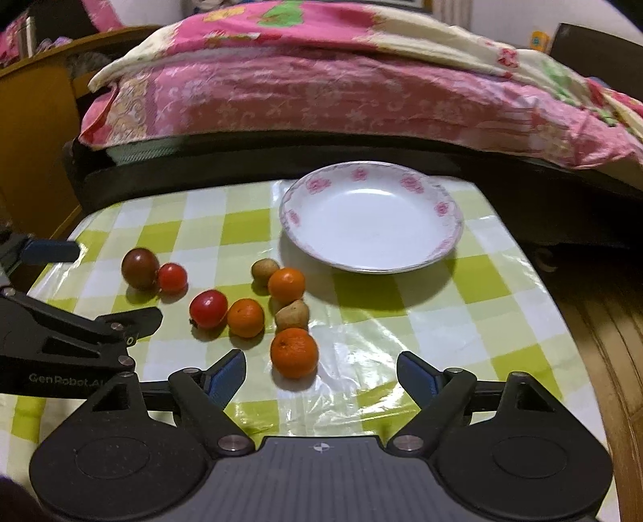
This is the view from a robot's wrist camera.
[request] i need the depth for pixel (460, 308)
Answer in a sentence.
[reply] Pixel (460, 308) lies at roughly 24.4 cm from the camera.
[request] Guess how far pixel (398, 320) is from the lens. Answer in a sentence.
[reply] Judging by eye, pixel (398, 320) is 24.0 cm from the camera.
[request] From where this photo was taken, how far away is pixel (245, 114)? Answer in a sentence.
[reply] The range from the camera to pixel (245, 114) is 32.0 cm.
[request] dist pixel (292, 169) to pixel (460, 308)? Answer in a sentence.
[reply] The Euclidean distance from pixel (292, 169) to pixel (460, 308) measures 26.7 cm.
